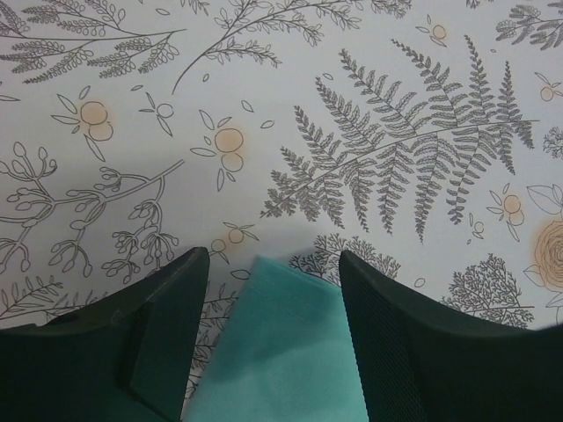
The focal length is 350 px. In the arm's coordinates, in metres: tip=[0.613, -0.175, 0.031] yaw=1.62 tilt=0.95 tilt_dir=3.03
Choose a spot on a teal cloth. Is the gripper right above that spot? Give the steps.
Teal cloth: at (282, 365)
Spot straight below the gripper: (266, 254)
Error right in the image ~ 0.008 m
Error up in the image ~ -0.051 m
Image right, in the arm's axes = (cos(yaw), sin(yaw)) = (cos(1.62), sin(1.62)) = (-0.049, 0.999)
Image up, in the arm's axes = (-sin(yaw), cos(yaw)) = (-0.999, -0.049)
Move = error right * image right + error up * image up = 0.008 * (-0.049, 0.999) + (-0.051) * (-0.999, -0.049) = (0.051, 0.010) m
New position = tip + move = (0.613, -0.175) + (0.051, 0.010) = (0.664, -0.165) m
Distance to move = sqrt(0.051**2 + 0.010**2) = 0.052 m
Lined up (within 0.02 m)? 0.052 >= 0.02, so no
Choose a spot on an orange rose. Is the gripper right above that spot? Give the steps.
Orange rose: at (548, 254)
Spot straight below the gripper: (266, 254)
Error right in the image ~ 0.160 m
Error up in the image ~ -0.002 m
Image right, in the arm's axes = (cos(yaw), sin(yaw)) = (cos(1.62), sin(1.62)) = (-0.049, 0.999)
Image up, in the arm's axes = (-sin(yaw), cos(yaw)) = (-0.999, -0.049)
Move = error right * image right + error up * image up = 0.160 * (-0.049, 0.999) + (-0.002) * (-0.999, -0.049) = (-0.006, 0.160) m
New position = tip + move = (0.613, -0.175) + (-0.006, 0.160) = (0.607, -0.015) m
Distance to move = sqrt((-0.006)**2 + 0.160**2) = 0.160 m
Lined up (within 0.02 m)? 0.160 >= 0.02, so no
